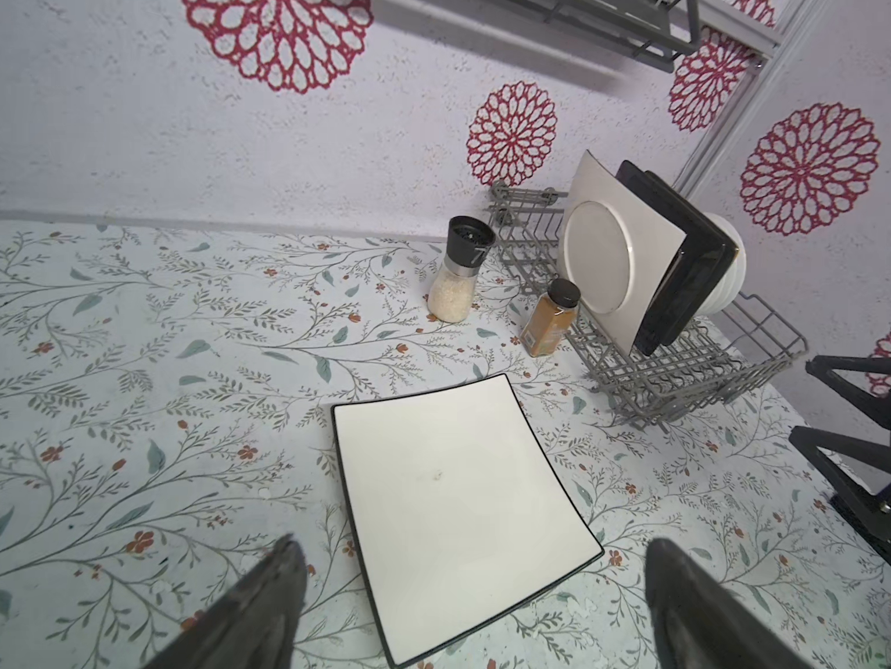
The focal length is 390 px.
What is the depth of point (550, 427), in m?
0.494
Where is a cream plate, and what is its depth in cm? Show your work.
Position in the image: (462, 512)
Endpoints: (354, 546), (540, 445)
Size in the image = √((540 − 354)² + (546 − 445)²) = 212 px
True size ≈ 22.1 cm
Distance from the camera = focal length × true size ÷ size in the image = 390 × 22.1 ÷ 212 = 40.7 cm
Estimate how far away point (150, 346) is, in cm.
40.1
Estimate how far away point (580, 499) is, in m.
0.441
